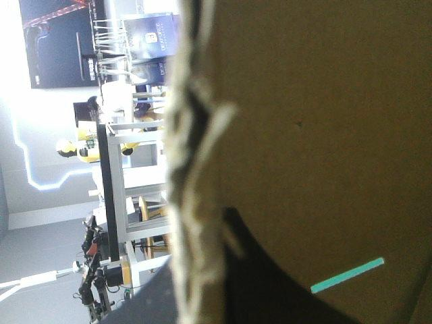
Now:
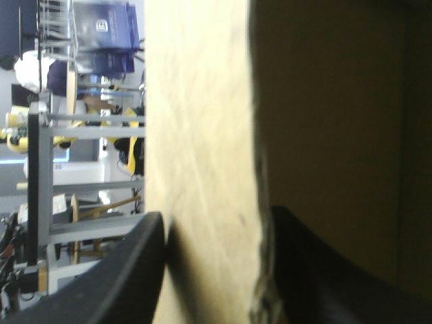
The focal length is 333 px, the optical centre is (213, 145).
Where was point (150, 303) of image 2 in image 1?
on the gripper
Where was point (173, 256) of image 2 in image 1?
moved
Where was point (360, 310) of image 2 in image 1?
on the gripper
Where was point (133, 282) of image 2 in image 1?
on the gripper
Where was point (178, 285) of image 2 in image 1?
moved
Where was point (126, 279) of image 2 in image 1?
on the gripper
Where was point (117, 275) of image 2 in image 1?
on the gripper
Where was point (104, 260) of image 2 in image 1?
on the gripper
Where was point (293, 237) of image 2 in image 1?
on the gripper
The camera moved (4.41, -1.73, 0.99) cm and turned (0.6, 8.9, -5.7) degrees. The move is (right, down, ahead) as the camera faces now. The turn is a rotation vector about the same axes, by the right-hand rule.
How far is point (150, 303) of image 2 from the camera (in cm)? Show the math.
Match in image 1: it moves with the camera, so can't triangulate
Depth by eye ≈ 9.5 cm
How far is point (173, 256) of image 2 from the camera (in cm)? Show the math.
Match in image 1: it moved, so can't triangulate
Depth by eye ≈ 11.3 cm
